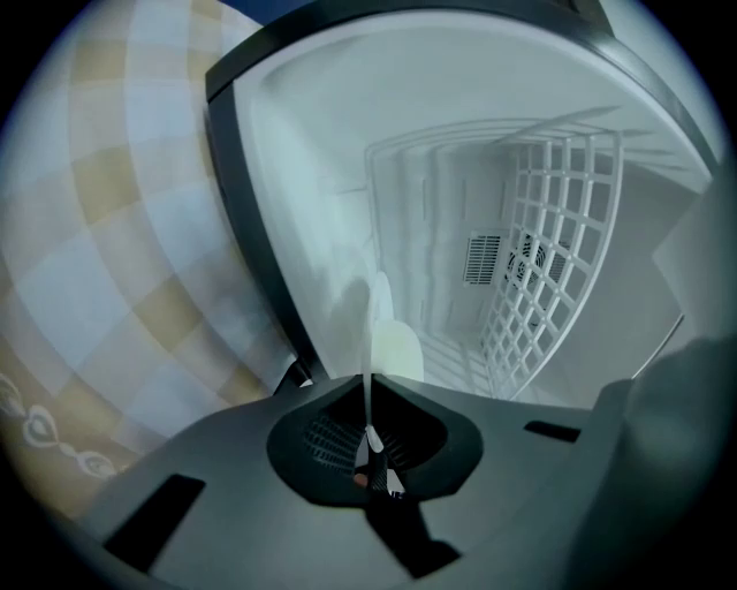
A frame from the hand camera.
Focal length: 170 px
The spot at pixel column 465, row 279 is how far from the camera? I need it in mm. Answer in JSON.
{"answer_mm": 282}
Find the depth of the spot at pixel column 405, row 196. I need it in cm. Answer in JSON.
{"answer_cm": 22.7}
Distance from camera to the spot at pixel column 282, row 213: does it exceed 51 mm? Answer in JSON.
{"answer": true}
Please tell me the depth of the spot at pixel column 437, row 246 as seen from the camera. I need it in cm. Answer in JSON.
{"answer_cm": 26.1}
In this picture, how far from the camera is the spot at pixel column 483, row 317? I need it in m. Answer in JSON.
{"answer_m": 0.313}
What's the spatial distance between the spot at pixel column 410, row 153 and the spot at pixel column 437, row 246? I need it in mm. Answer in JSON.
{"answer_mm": 140}
